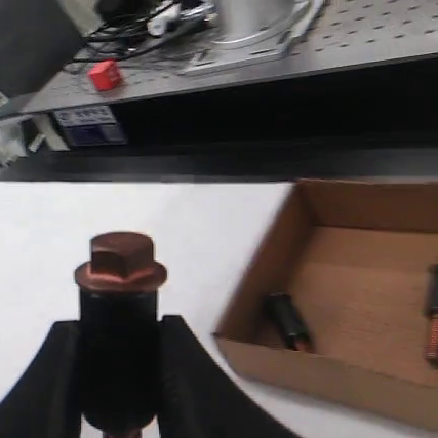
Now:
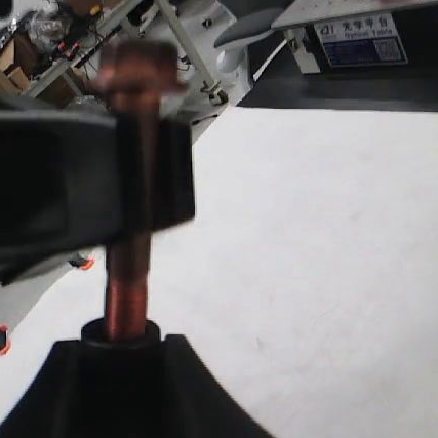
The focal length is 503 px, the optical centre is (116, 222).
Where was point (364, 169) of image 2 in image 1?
[89, 236]
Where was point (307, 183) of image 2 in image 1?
[47, 251]
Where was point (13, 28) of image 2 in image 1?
out of view
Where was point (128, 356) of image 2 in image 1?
moved
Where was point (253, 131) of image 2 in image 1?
[6, 206]
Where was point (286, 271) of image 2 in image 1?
[26, 336]
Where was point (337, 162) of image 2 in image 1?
[70, 231]
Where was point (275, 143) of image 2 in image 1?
[23, 216]
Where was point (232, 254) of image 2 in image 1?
out of view
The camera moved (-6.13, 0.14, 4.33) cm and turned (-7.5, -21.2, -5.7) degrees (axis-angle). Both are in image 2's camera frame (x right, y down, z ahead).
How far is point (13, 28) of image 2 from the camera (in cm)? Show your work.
In image 1: out of view, so can't triangulate
Estimated depth ~ 267.1 cm
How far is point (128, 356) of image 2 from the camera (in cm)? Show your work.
In image 1: it moved, so can't triangulate
Estimated depth ~ 10.2 cm
